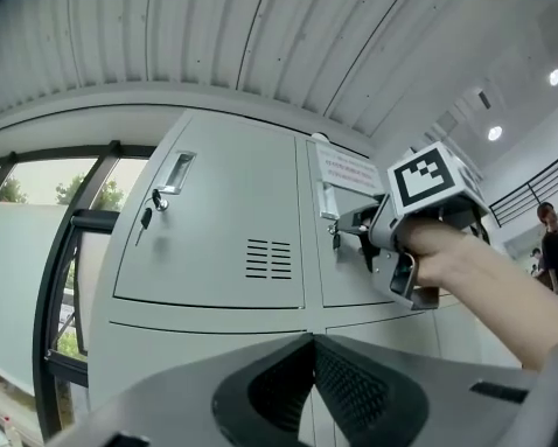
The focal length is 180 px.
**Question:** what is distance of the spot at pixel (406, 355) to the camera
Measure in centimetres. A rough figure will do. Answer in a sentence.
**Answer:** The range from the camera to the spot at pixel (406, 355) is 5cm.

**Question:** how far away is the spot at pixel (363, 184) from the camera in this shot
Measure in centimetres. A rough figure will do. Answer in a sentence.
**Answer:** Along the camera's viewing axis, the spot at pixel (363, 184) is 43cm out.

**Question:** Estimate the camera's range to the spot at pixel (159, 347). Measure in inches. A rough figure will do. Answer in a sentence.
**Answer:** From the viewpoint of this photo, the spot at pixel (159, 347) is 7in away.

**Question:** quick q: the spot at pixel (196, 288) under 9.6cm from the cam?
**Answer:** No

